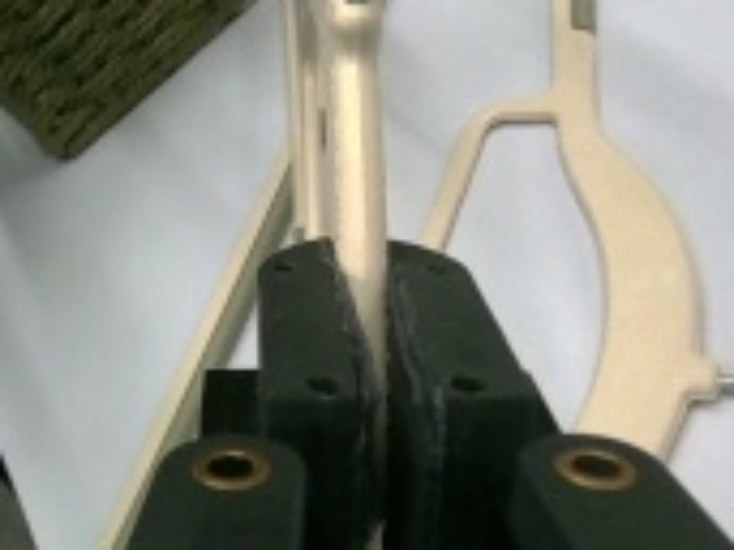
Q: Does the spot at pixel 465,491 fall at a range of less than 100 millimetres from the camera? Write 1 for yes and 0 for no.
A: 1
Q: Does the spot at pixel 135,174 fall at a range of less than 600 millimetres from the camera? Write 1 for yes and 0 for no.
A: 1
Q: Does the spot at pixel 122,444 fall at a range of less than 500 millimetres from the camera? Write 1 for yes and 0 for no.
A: 1
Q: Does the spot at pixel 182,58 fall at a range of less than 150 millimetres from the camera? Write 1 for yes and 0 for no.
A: 0
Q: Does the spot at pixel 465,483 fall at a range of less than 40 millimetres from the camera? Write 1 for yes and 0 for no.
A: 0
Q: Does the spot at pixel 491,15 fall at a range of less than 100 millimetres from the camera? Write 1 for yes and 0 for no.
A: 0
